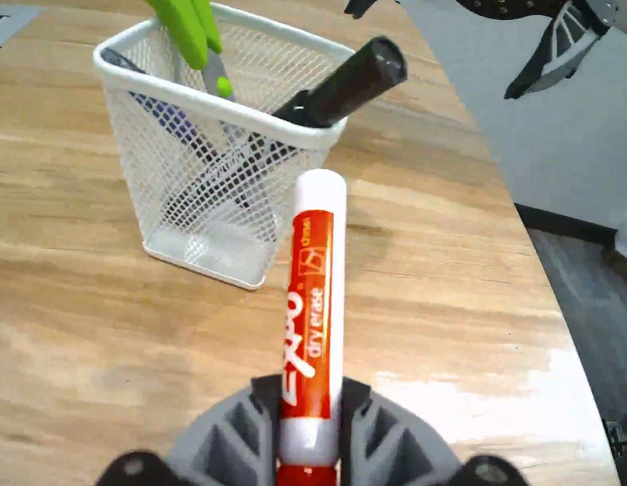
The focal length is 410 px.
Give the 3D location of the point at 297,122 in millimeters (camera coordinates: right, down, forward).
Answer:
(-6, -45, 150)

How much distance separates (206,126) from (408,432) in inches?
4.66

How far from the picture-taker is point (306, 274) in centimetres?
12.2

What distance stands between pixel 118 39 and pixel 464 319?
0.779 ft

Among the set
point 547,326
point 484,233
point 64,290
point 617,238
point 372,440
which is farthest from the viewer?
point 617,238

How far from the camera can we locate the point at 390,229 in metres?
0.295

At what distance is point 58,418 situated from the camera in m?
0.150

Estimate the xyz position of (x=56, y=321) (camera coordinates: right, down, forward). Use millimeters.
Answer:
(-122, 36, 179)

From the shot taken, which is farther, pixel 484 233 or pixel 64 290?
pixel 484 233

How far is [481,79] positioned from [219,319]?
1381mm

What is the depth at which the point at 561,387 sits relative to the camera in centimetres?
23.6

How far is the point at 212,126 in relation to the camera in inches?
5.64

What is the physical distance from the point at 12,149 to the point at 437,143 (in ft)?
1.203

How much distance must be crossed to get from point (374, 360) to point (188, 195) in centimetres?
12.7

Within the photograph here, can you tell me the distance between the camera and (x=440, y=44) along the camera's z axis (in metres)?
1.219

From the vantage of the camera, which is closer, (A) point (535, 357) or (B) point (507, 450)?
(B) point (507, 450)

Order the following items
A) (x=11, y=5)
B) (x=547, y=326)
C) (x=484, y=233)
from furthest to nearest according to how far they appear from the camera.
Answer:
(x=11, y=5)
(x=484, y=233)
(x=547, y=326)

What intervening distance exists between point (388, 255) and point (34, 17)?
44.9 centimetres

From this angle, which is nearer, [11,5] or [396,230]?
[396,230]

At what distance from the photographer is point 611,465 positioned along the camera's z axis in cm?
20.4

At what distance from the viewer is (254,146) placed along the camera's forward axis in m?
0.146

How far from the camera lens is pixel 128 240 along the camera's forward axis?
224 millimetres

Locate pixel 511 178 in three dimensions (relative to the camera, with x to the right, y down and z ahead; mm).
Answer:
(805, -271, 1621)
